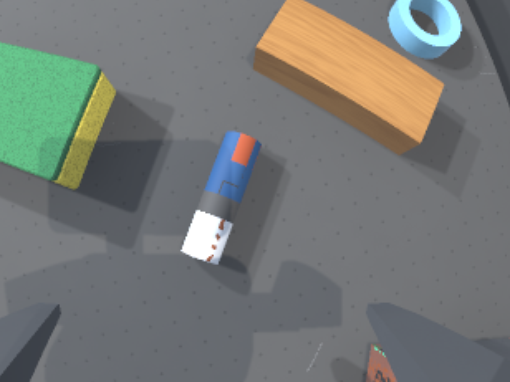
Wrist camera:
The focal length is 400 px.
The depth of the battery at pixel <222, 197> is 20.7 centimetres.
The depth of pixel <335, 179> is 23.4 centimetres.
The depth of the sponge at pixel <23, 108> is 18.9 centimetres.
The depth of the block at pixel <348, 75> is 21.1 centimetres.
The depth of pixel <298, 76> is 21.8 centimetres.
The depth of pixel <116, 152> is 22.7 centimetres.
